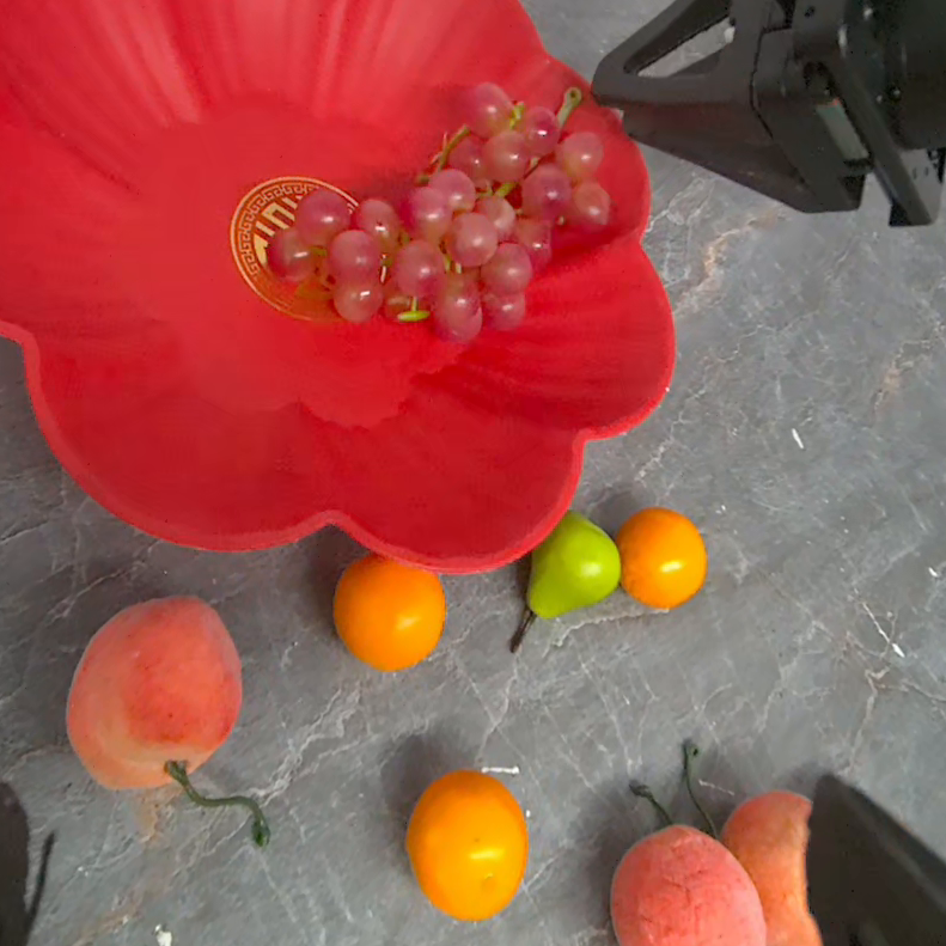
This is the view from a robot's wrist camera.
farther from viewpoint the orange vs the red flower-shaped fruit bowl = The red flower-shaped fruit bowl.
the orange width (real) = 3.3 cm.
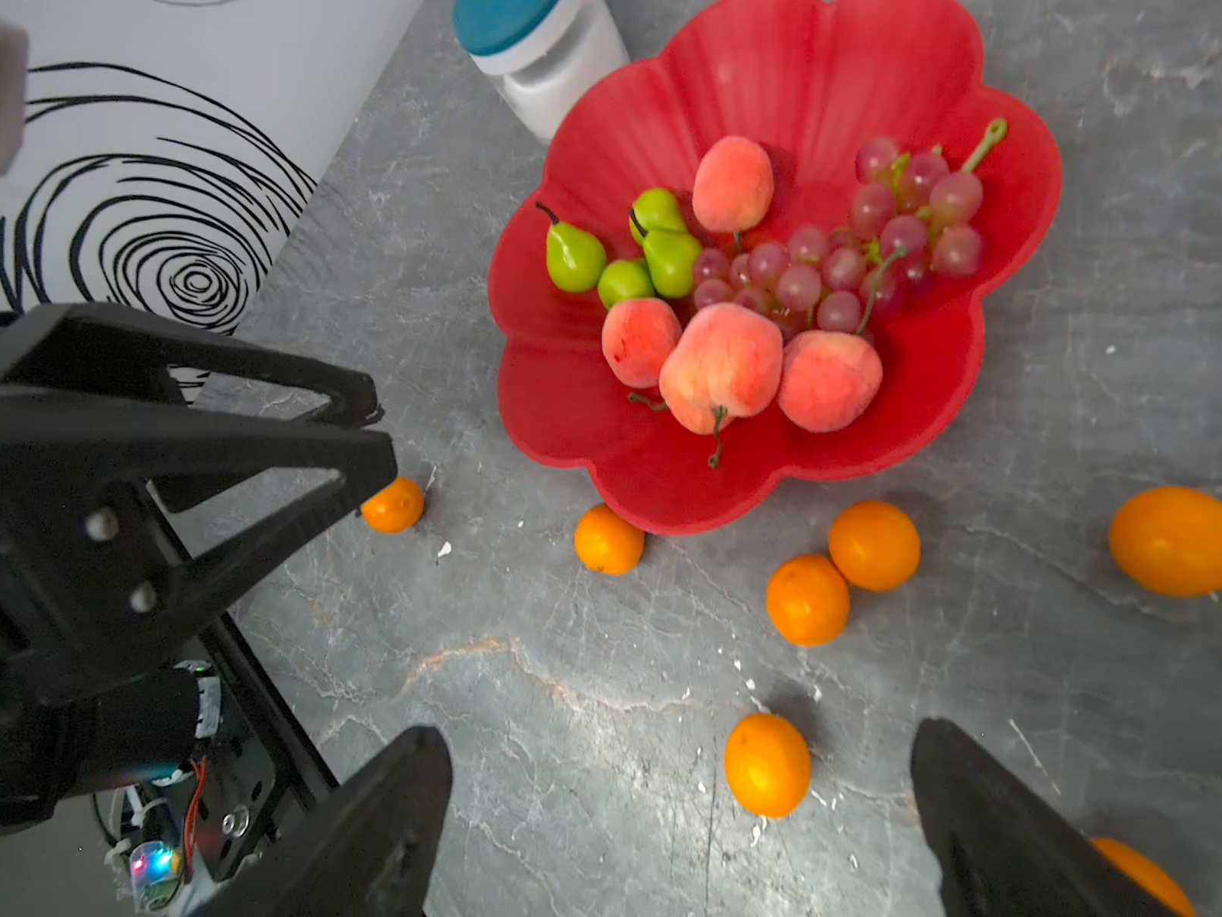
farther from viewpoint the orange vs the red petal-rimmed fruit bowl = The red petal-rimmed fruit bowl.
